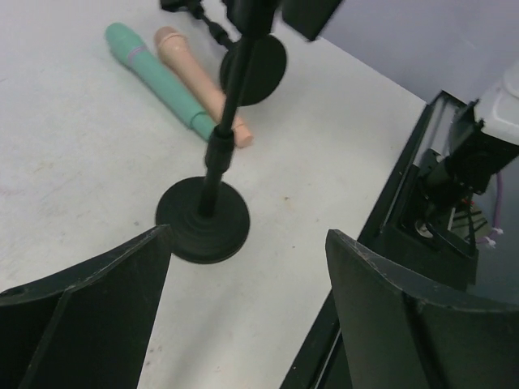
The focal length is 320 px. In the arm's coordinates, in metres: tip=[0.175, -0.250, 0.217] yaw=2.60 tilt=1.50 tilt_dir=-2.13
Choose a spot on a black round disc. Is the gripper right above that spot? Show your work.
Black round disc: pixel (203, 239)
Where the gripper would land: (199, 330)
Offset right in the picture ~ -0.008 m
Offset up in the picture ~ 0.091 m
Picture right, in the arm's axes = (cos(yaw), sin(yaw)) = (cos(2.60), sin(2.60)) = (-0.857, 0.516)
Picture up, in the arm's axes = (-sin(yaw), cos(yaw)) = (-0.516, -0.857)
Move = offset right * picture right + offset up * picture up = -0.008 * (-0.857, 0.516) + 0.091 * (-0.516, -0.857) = (-0.040, -0.082) m
New position = tip + move = (0.175, -0.250) + (-0.040, -0.082) = (0.135, -0.332) m
Length of the move = sqrt((-0.040)**2 + (-0.082)**2) = 0.091 m
Lined up (within 0.02 m)? 0.091 >= 0.02, so no
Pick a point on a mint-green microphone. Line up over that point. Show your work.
Mint-green microphone: pixel (128, 48)
Where the gripper would land: (199, 330)
Offset right in the picture ~ -0.150 m
Offset up in the picture ~ 0.359 m
Picture right, in the arm's axes = (cos(yaw), sin(yaw)) = (cos(2.60), sin(2.60)) = (-0.857, 0.516)
Picture up, in the arm's axes = (-sin(yaw), cos(yaw)) = (-0.516, -0.857)
Move = offset right * picture right + offset up * picture up = -0.150 * (-0.857, 0.516) + 0.359 * (-0.516, -0.857) = (-0.057, -0.385) m
New position = tip + move = (0.175, -0.250) + (-0.057, -0.385) = (0.118, -0.635) m
Length of the move = sqrt((-0.057)**2 + (-0.385)**2) = 0.389 m
Lined up already (within 0.02 m)? 0.389 >= 0.02, so no
